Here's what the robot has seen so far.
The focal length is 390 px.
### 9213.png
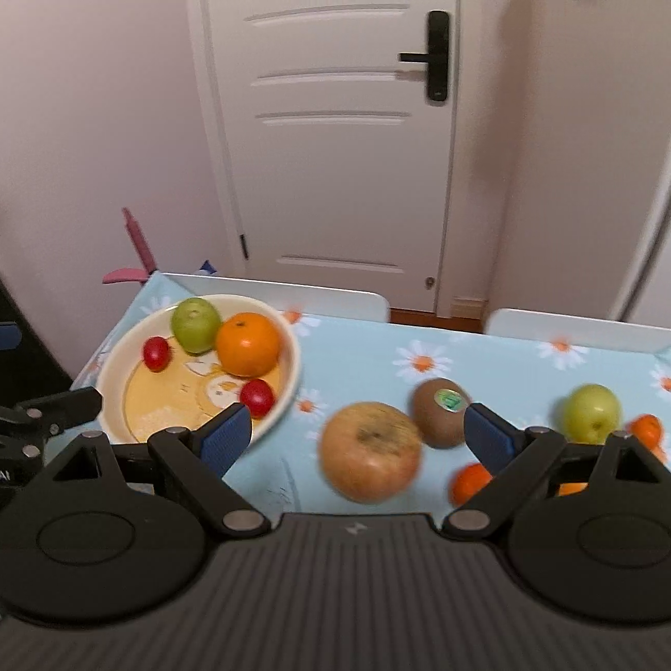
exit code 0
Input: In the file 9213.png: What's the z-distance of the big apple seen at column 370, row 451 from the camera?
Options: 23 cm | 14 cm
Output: 23 cm
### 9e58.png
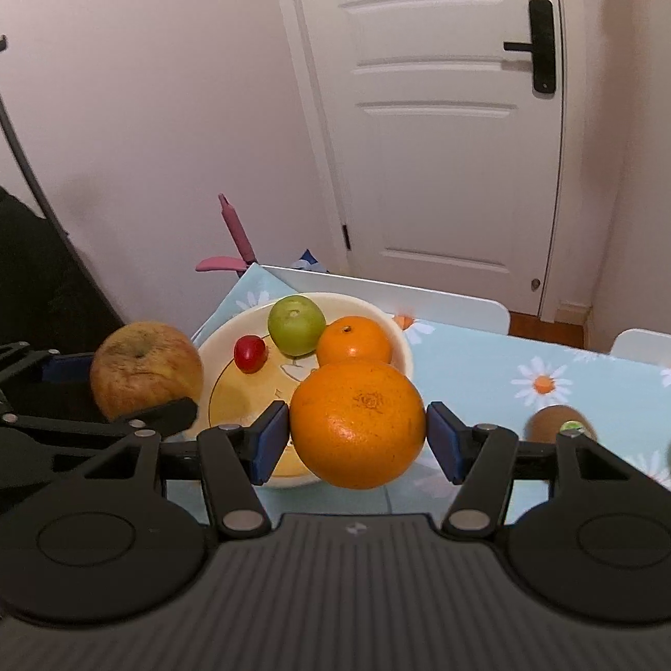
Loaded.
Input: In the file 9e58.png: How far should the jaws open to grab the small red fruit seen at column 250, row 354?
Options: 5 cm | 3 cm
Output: 3 cm
